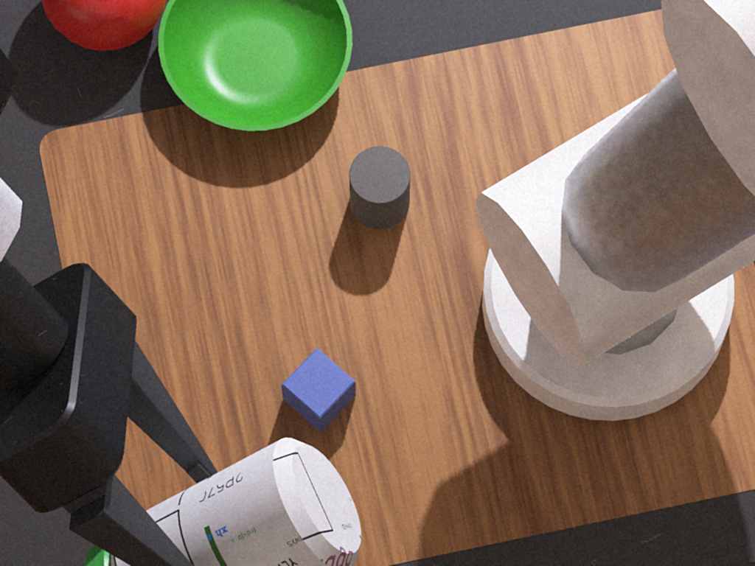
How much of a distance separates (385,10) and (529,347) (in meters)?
0.23

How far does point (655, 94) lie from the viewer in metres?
1.38

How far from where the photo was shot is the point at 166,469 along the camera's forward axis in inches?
68.63

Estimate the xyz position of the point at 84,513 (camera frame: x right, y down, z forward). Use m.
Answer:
(-0.123, 0.097, 1.336)

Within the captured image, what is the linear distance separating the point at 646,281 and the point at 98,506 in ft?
1.16

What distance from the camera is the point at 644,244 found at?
58.30 inches

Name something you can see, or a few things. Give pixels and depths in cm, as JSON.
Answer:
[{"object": "cylinder", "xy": [380, 187], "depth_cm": 174.9}, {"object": "bowl", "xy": [254, 57], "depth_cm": 181.5}]

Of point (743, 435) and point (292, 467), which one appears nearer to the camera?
point (292, 467)

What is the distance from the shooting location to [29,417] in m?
1.33

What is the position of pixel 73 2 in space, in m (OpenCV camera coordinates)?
(-0.169, -0.156, 1.768)

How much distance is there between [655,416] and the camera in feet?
5.75

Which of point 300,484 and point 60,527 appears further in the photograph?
point 60,527

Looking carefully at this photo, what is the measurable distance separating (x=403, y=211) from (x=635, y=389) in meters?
0.17

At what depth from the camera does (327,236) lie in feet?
5.86

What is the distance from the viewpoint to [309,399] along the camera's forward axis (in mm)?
1726

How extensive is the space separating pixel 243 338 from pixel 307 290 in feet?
0.15

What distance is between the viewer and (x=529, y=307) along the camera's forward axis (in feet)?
5.50
